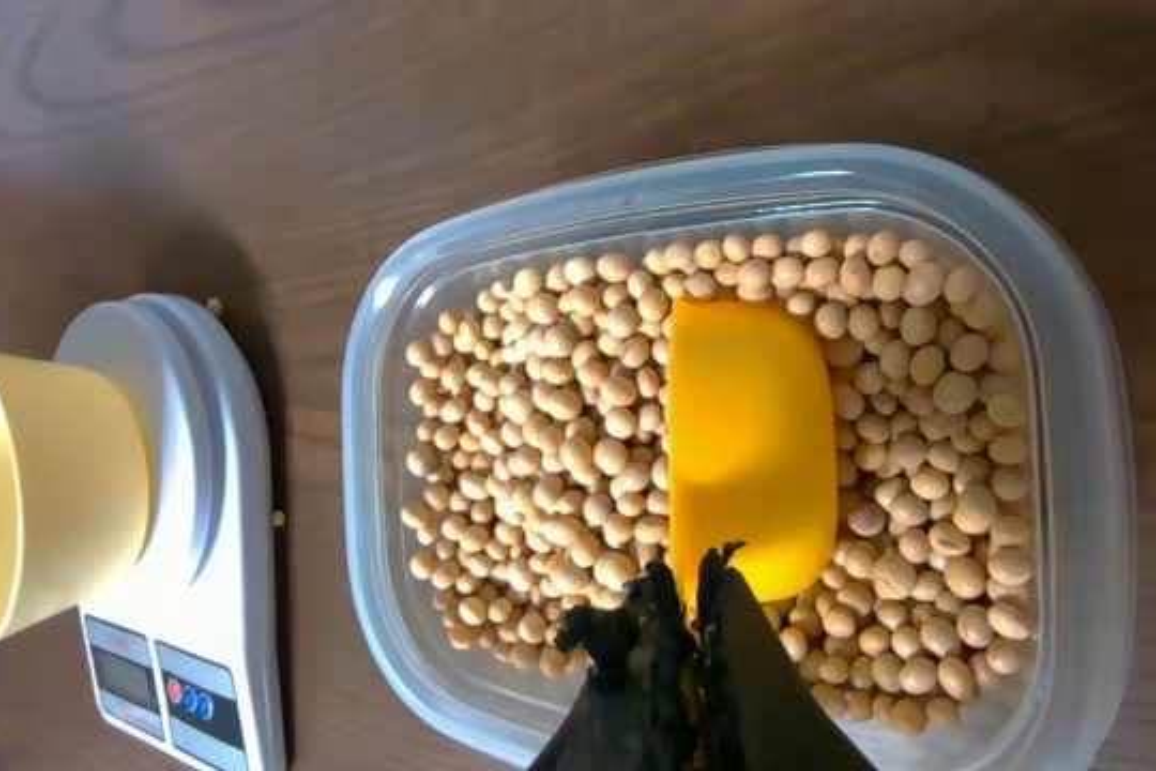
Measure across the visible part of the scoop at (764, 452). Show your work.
Actual size: about 3.1 cm
Endpoints: (669, 454), (835, 451)
Size in pixels = sqrt((835 - 669)^2 + (454 - 451)^2) = 166 px
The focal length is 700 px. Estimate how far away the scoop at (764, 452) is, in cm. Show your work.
Depth = focal length * actual size / size in pixels = 700 * 3.1 / 166 = 13.1 cm
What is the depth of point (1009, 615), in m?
0.117
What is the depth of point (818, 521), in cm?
12.7
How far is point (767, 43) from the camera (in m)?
0.191
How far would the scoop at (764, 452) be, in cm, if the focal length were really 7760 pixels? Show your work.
Depth = focal length * actual size / size in pixels = 7760 * 3.1 / 166 = 144.9 cm
